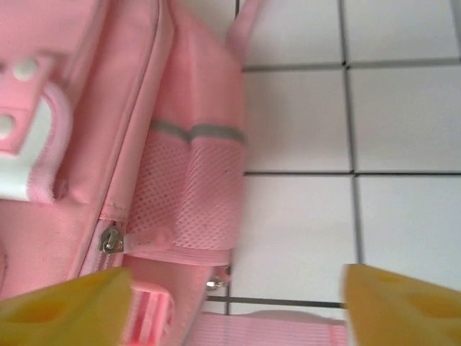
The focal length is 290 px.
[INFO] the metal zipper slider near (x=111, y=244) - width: 11 mm
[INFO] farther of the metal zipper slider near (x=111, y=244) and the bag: the bag
